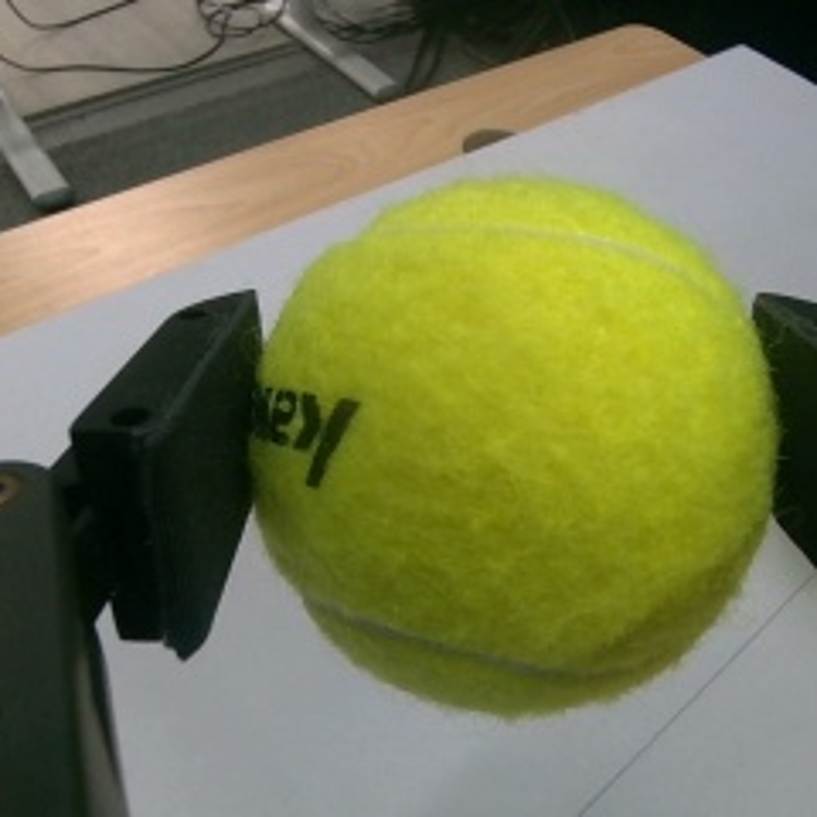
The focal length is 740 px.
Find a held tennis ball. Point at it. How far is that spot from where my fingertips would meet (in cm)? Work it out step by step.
Where the fingertips would meet: pixel (488, 376), depth ≈ 10.8 cm
Held tennis ball: pixel (512, 440), depth ≈ 7.9 cm
Forward = object depth - fingertip depth = 7.9 - 10.8 = -2.9 cm
Right of the fingertips ≈ 0.1 cm
Down from the fingertips ≈ 0.8 cm
Distance = √(forward² + right² + down²) = √((-2.9)² + 0.1² + 0.8²) = 3.0 cm
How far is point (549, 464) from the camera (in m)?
0.08
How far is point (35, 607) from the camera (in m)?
0.06
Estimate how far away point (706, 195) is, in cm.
45.7
